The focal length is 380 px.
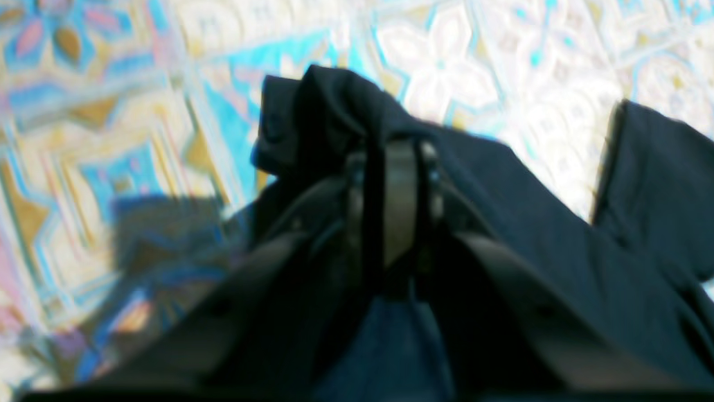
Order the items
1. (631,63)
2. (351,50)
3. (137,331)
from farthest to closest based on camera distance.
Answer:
(631,63)
(351,50)
(137,331)

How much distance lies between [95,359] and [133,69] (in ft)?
0.430

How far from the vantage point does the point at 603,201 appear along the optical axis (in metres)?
0.228

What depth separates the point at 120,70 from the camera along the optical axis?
0.186 meters

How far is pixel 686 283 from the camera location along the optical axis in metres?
0.223

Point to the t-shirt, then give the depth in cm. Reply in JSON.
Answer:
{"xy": [669, 213], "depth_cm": 22.5}

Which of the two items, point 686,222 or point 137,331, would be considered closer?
point 137,331

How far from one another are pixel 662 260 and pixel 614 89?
121mm

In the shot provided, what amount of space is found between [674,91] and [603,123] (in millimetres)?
79

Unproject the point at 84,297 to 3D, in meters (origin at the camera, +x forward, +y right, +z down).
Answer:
(0.174, -0.117, 0.041)

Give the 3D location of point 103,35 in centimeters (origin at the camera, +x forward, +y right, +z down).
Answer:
(18.6, -11.9, -7.9)

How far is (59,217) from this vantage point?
0.574ft

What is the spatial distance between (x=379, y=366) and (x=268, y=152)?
0.118 m

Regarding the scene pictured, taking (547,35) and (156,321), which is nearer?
(156,321)

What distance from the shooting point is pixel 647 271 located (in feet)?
0.724

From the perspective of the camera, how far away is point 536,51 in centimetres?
23.8

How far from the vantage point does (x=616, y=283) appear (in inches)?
8.49

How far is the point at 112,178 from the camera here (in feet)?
0.592
